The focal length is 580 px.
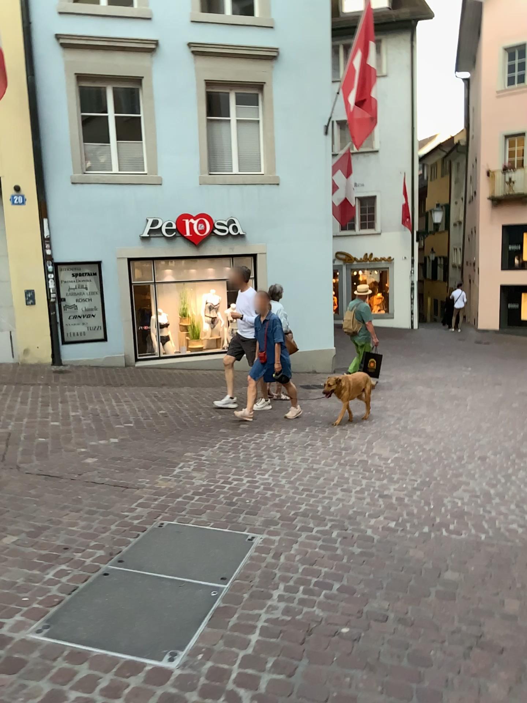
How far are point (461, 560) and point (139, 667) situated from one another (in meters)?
1.88

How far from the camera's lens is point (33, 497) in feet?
12.1

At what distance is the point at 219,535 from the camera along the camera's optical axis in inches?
131

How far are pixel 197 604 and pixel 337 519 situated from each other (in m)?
1.36

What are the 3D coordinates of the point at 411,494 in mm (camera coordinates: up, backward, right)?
(-1101, -4273, 1094)

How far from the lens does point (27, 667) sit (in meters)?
2.09

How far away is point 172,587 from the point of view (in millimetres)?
2713

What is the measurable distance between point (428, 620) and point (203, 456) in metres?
2.61

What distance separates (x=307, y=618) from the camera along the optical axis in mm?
2521

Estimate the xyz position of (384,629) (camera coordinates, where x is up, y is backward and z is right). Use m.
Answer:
(-1.21, -2.48, 0.52)

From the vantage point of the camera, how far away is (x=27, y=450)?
466 cm

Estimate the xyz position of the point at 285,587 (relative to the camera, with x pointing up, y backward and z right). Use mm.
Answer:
(-1159, -2775, 110)

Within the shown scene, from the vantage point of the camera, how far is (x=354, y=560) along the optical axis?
312cm

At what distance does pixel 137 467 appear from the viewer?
4.45m

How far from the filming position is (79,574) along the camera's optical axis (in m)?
2.79
